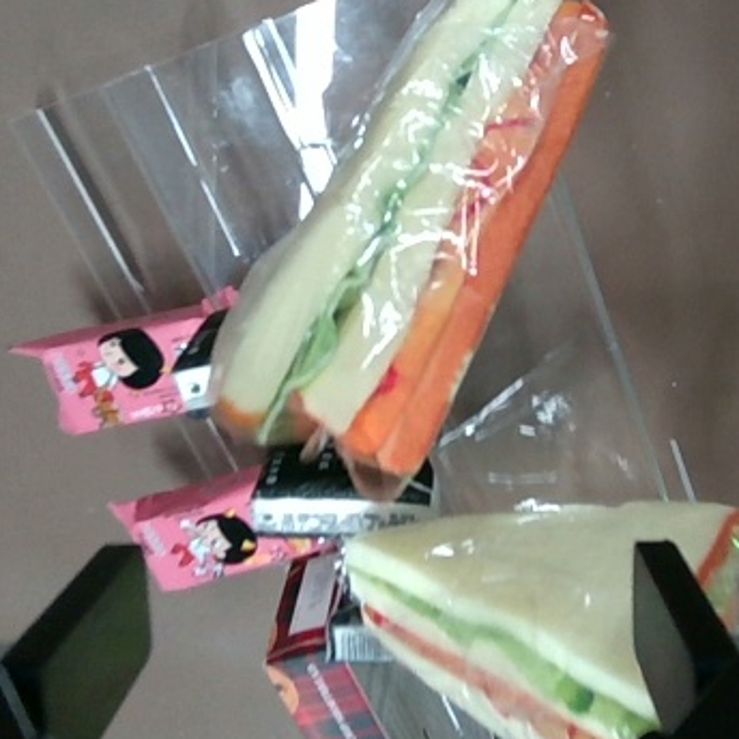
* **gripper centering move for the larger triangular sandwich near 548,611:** 39 mm right, 64 mm down
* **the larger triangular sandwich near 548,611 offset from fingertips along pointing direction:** 88 mm
